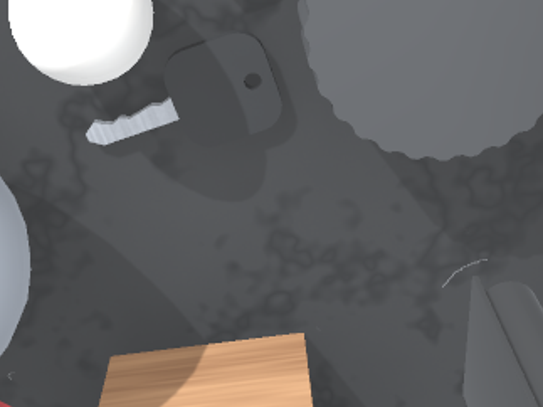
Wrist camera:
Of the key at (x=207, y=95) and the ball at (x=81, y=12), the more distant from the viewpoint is the key.
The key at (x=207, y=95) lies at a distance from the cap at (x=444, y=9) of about 0.058 m.
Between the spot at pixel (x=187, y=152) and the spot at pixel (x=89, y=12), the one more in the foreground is the spot at pixel (x=89, y=12).
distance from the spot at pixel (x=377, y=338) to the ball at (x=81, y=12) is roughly 0.118 m
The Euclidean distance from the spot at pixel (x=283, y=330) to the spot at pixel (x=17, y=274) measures 0.079 m.
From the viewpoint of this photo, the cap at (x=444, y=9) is 0.174 m away.
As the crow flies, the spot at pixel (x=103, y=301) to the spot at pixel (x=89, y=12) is 0.086 m.
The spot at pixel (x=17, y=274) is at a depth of 0.179 m.
